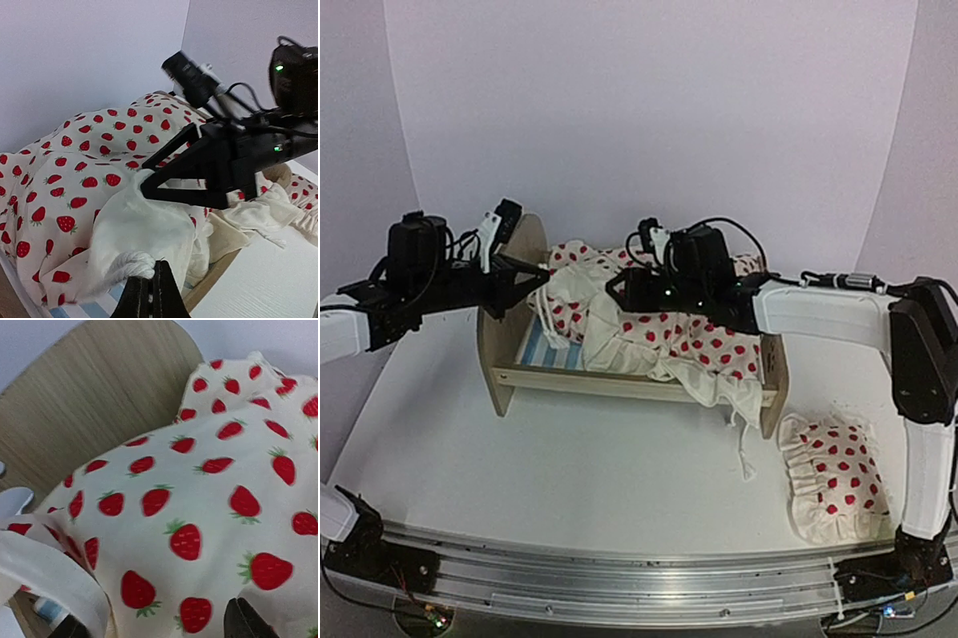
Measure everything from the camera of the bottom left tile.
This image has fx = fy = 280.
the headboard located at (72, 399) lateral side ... left
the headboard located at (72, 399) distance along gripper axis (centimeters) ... 19
